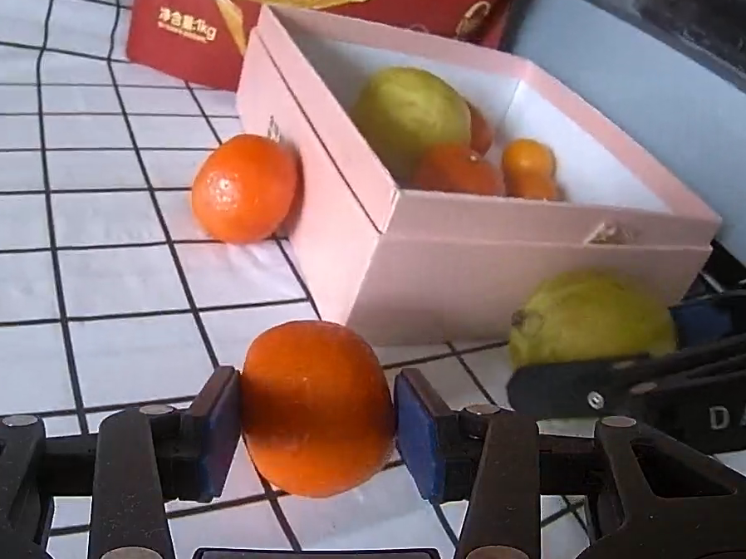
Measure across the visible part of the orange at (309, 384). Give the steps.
Physical size: about 4.1 cm
Opposite edges: (295, 321), (336, 494)
Size in pixels = sqrt((336 - 295)^2 + (494 - 321)^2) = 178 px
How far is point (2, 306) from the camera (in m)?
0.195
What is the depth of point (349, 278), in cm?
21.4
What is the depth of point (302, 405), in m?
0.128
